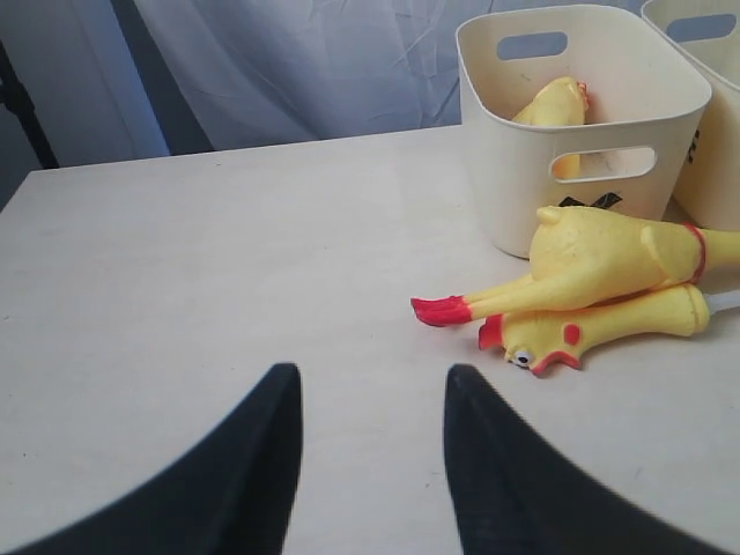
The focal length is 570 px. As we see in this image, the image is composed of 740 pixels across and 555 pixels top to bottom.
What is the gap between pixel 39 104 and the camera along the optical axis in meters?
1.001

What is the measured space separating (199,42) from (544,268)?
2.318 feet

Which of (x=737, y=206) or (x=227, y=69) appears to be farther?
(x=227, y=69)

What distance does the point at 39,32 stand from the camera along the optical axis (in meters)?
0.920

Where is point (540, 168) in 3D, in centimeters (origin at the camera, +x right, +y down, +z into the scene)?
(13.4, -6.5, 44.5)

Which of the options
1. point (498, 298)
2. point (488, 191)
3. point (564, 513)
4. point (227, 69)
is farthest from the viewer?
point (227, 69)

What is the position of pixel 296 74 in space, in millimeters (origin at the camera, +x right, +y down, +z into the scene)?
(-111, -275, 888)

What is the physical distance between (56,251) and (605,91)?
606 millimetres

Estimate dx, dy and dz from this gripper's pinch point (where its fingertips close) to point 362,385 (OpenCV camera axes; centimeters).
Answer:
(-0.6, 7.2, 32.1)

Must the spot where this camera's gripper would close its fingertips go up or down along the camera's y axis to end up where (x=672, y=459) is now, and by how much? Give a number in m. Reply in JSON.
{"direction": "down", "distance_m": 0.104}

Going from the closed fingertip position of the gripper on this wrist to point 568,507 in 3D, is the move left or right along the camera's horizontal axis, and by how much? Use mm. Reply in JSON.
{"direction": "right", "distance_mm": 22}

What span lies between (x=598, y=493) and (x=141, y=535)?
0.179 feet

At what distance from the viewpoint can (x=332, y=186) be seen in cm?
64.9

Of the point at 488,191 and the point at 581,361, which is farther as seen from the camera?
the point at 488,191

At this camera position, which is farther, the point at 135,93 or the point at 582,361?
the point at 135,93

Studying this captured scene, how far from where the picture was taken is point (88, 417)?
1.453 feet

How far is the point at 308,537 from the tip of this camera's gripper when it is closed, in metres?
0.285

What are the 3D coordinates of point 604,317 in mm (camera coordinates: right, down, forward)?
(178, 50, 432)

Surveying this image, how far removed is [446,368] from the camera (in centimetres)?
44.6

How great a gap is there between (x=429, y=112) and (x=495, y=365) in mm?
541

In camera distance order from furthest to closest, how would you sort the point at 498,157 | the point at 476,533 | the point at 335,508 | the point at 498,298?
the point at 498,157 → the point at 498,298 → the point at 335,508 → the point at 476,533

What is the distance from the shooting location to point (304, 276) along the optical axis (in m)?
0.539

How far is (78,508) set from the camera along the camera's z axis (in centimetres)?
38.8

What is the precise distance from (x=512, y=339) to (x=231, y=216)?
339 mm

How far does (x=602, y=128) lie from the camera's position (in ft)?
1.369

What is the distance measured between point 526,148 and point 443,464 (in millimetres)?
239

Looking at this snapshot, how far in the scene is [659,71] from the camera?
51.5 centimetres
